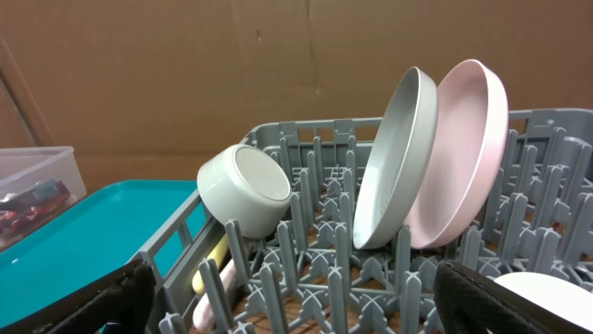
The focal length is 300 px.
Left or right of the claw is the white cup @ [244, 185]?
left

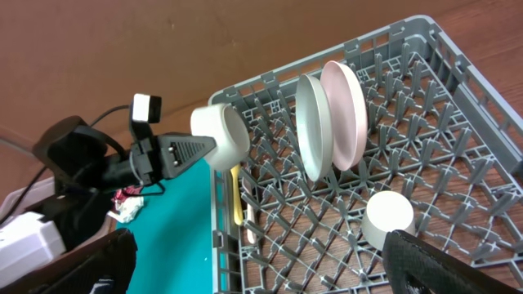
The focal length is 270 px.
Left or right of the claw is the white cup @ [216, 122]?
left

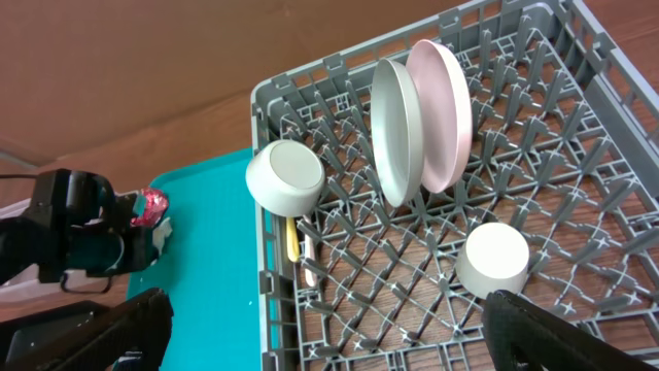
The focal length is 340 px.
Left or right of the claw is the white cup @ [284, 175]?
left

